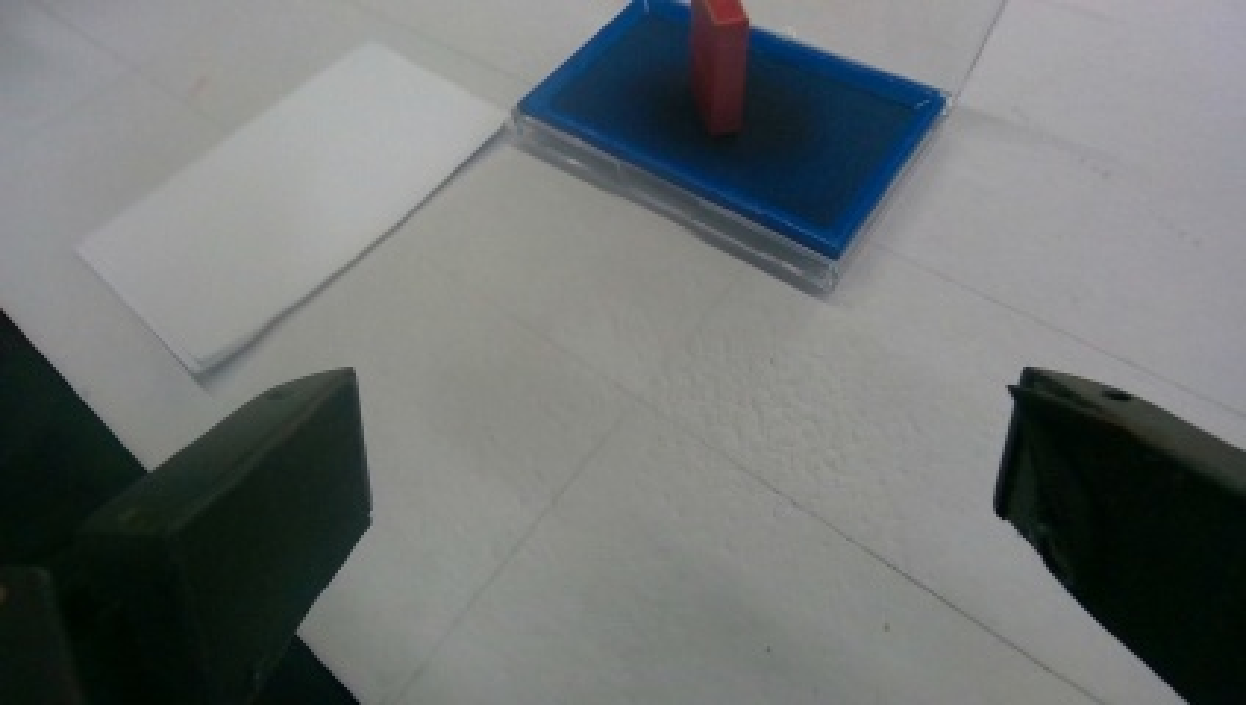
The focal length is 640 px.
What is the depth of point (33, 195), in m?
0.27
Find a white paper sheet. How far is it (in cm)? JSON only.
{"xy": [239, 236], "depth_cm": 24.3}
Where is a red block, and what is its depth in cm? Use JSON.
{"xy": [715, 86], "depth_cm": 20.8}
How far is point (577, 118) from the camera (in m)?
0.23
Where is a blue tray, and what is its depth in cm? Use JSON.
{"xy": [803, 171], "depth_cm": 21.3}
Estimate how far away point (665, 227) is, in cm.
22.6
